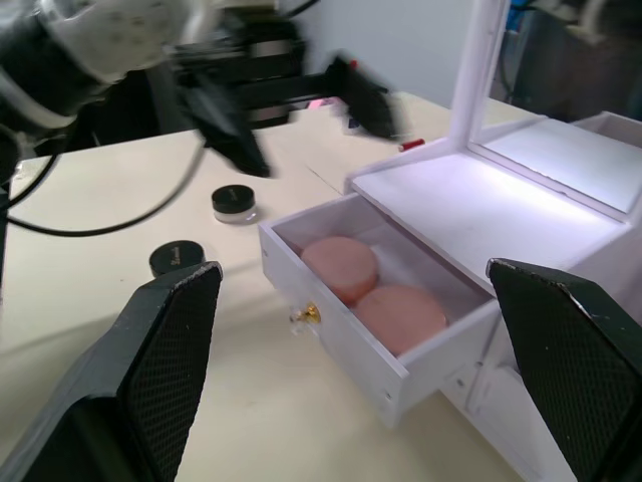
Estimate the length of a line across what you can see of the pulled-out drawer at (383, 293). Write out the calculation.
True span ≈ 14.6 cm
Edge pixels: (315, 208), (451, 376)
Span in the image = √((451 - 315)² + (376 - 208)²) = 216 px
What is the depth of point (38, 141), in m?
0.27
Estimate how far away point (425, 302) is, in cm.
24.9
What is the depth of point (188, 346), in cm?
7.6
